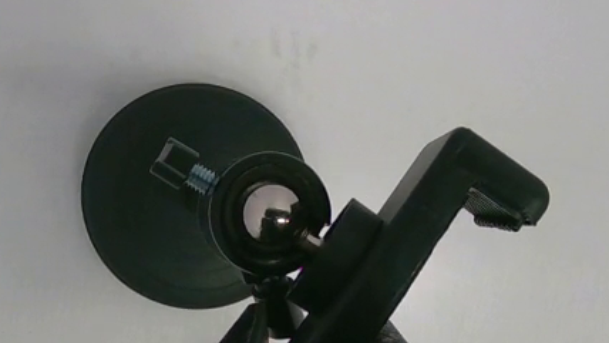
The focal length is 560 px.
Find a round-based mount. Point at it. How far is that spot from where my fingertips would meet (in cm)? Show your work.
Where the fingertips would meet: at (317, 316), depth ≈ 14.9 cm
Round-based mount: at (147, 236), depth ≈ 26.9 cm
Forward = object depth − fingertip depth = 26.9 − 14.9 = 12.0 cm
Right of the fingertips ≈ -8.3 cm
Down from the fingertips ≈ -2.5 cm
Total distance = √(forward² + right² + down²) = √(12.0² + (-8.3)² + (-2.5)²) = 14.8 cm
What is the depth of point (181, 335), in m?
0.30
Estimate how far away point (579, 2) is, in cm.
34.1
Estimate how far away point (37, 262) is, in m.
0.27
